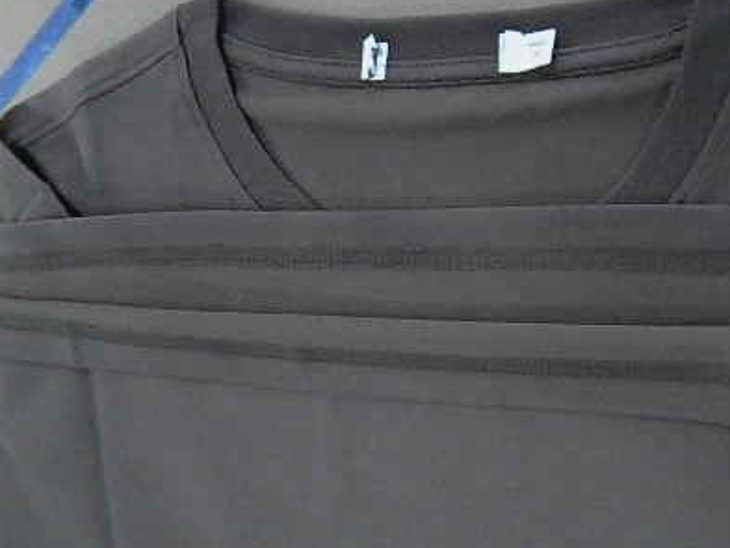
(1) Find the depth of the spot at pixel (119,379). (in centimetres)
Solution: 36.7
(2) At what distance from the camera does the spot at pixel (400,86) appear? (in centimetres)
Solution: 30.3
(3) How far away from the viewer does the spot at pixel (704,459) sit? (in centimetres)
Solution: 28.2
(4) How far are the spot at pixel (400,86) and the spot at pixel (678,49) from each other? (in centimetres)
Solution: 9.3
(5) Is the spot at pixel (701,277) less than 20cm from the camera?
Solution: No.
